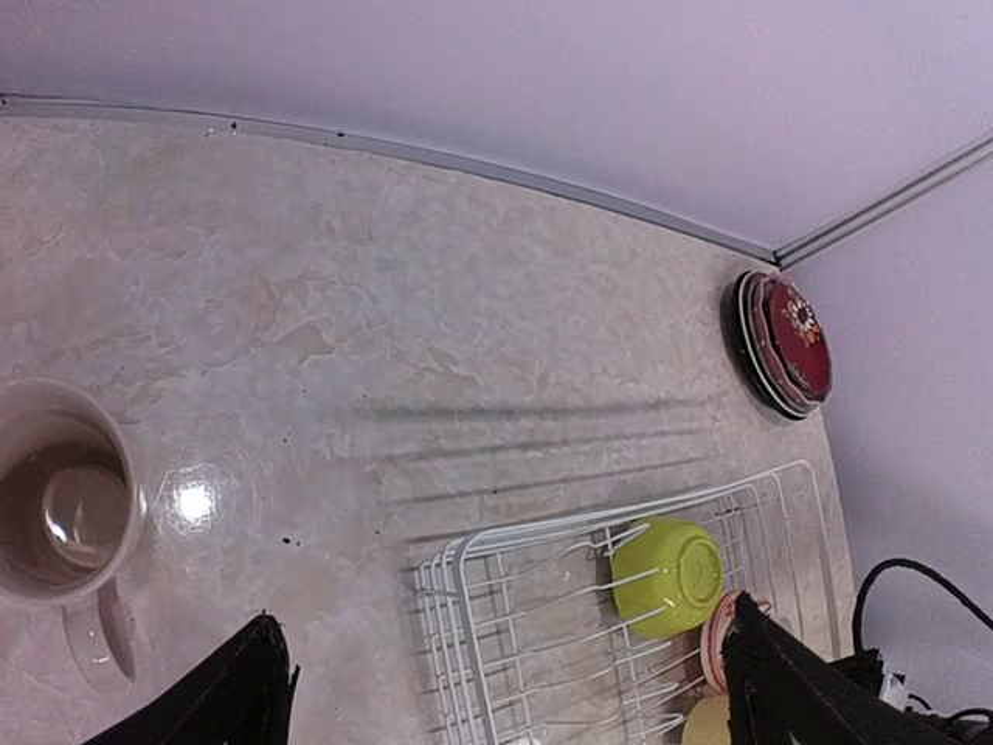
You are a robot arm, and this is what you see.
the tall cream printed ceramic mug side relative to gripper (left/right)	left
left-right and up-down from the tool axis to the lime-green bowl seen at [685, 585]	14.9 centimetres right, then 24.0 centimetres down
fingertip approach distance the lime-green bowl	22.0 centimetres
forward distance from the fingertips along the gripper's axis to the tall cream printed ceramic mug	13.5 centimetres
